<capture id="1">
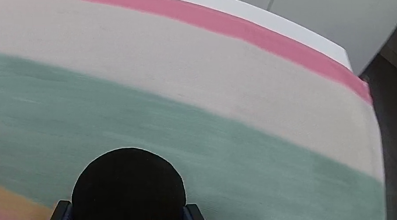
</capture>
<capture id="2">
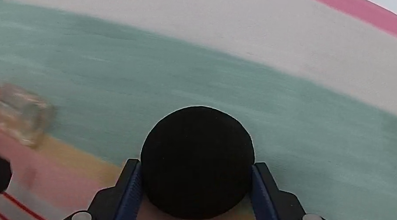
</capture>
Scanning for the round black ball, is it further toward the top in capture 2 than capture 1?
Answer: Yes.
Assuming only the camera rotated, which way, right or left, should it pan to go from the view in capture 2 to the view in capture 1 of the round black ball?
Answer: Right.
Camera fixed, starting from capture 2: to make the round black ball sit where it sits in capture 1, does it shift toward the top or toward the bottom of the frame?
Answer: Toward the bottom.
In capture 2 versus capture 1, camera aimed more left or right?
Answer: Left.
